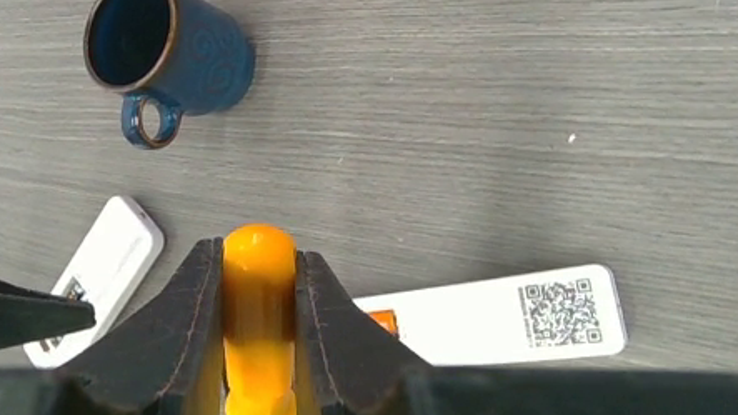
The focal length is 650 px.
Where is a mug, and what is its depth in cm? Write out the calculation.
Position in the image: (174, 52)
Edges: (101, 86), (227, 13)
Size in pixels = sqrt((227 - 101)^2 + (86 - 13)^2) = 146 px
True size ≈ 7.7 cm
Depth = focal length * true size / size in pixels = 650 * 7.7 / 146 = 34.3 cm
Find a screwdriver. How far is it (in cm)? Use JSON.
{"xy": [257, 355], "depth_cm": 13.8}
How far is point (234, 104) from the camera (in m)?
0.385
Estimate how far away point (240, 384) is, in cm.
14.5
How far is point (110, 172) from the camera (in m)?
0.436
